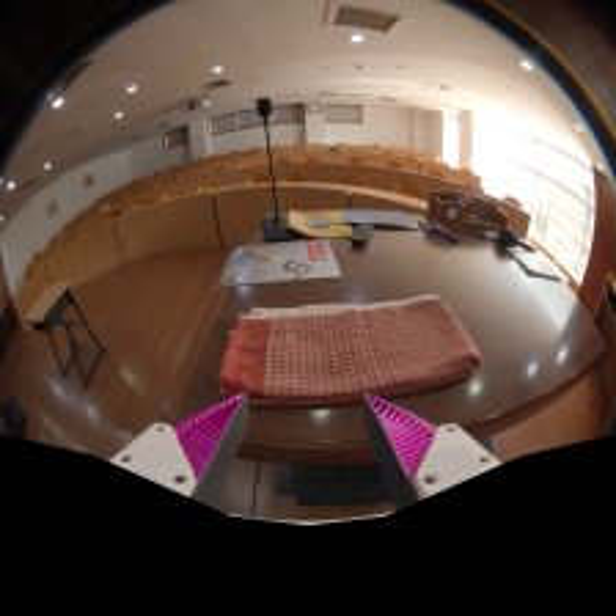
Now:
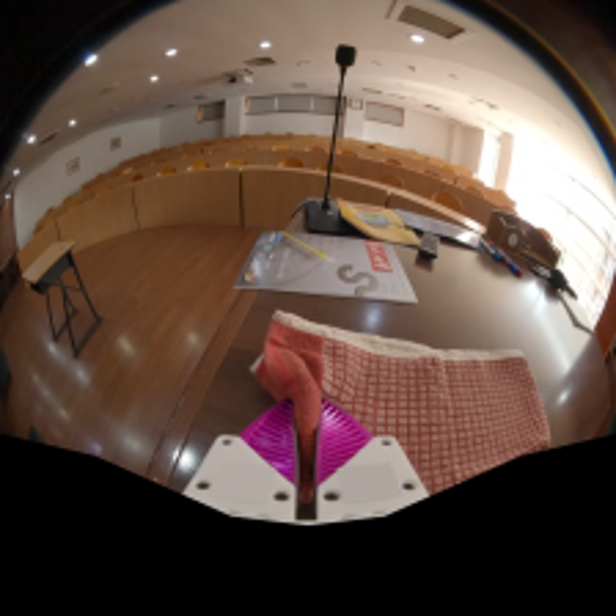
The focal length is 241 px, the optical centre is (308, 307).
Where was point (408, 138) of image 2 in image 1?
[370, 134]
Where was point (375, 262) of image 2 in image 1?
[312, 254]
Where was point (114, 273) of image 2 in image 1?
[109, 306]
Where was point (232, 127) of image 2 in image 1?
[198, 150]
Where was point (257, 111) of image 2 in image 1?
[220, 131]
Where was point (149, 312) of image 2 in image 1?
[148, 336]
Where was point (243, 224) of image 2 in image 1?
[222, 243]
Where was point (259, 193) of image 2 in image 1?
[233, 212]
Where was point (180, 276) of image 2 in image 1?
[171, 300]
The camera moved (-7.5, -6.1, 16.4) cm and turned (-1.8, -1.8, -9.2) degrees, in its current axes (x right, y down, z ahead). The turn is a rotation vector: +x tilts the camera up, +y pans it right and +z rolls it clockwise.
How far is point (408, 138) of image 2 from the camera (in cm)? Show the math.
Same point in image 1: (370, 134)
Lens distortion: too large to triangulate
Depth ≈ 525.0 cm
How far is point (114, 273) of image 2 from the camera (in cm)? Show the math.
Same point in image 1: (109, 306)
Lens distortion: too large to triangulate
Depth ≈ 199.1 cm
